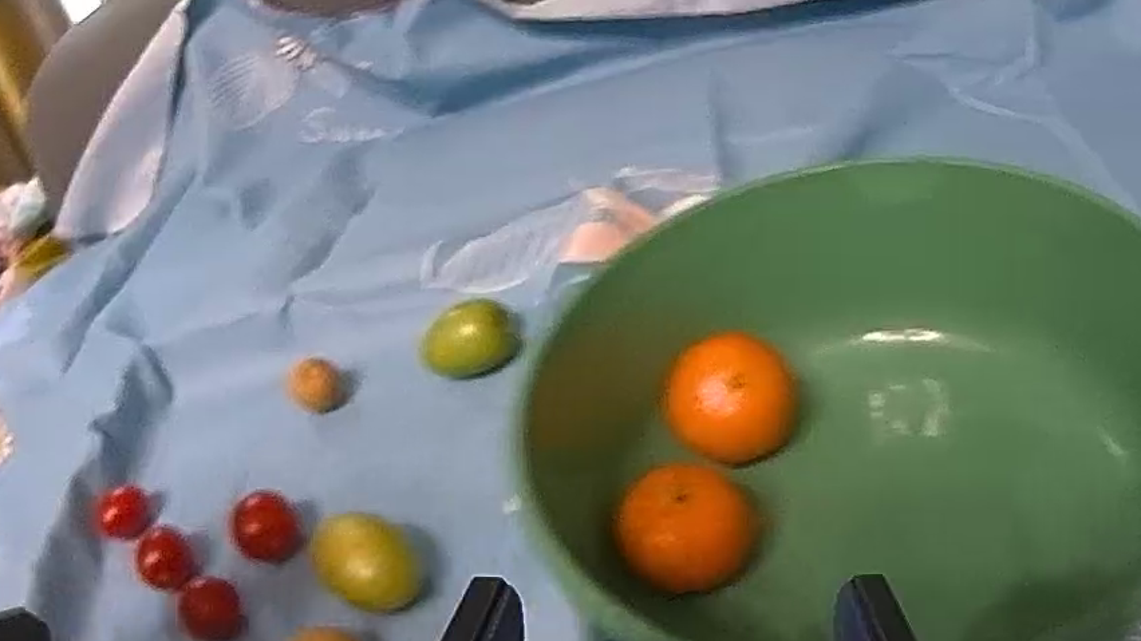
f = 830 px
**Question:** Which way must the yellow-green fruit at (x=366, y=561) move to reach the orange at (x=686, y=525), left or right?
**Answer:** right

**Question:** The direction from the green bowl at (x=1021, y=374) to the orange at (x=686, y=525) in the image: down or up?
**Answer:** down

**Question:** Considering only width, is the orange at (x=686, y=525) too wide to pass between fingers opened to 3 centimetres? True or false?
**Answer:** true

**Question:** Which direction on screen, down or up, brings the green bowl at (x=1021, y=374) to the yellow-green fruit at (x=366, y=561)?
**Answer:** down

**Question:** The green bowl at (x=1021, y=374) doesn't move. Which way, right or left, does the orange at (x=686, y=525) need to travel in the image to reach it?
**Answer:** right

